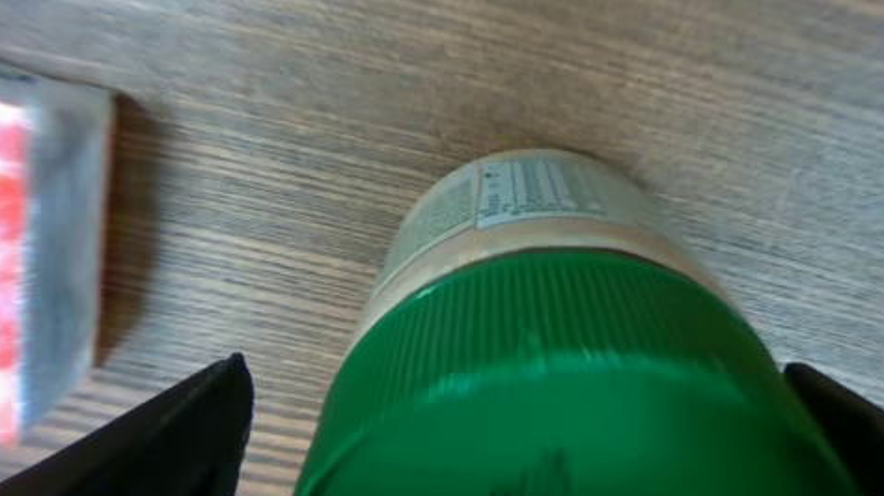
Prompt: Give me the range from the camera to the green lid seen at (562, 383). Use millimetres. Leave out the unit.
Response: 60

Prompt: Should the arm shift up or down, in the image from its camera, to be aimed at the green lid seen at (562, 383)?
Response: up

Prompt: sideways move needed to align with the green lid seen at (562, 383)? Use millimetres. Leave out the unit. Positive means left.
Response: -5

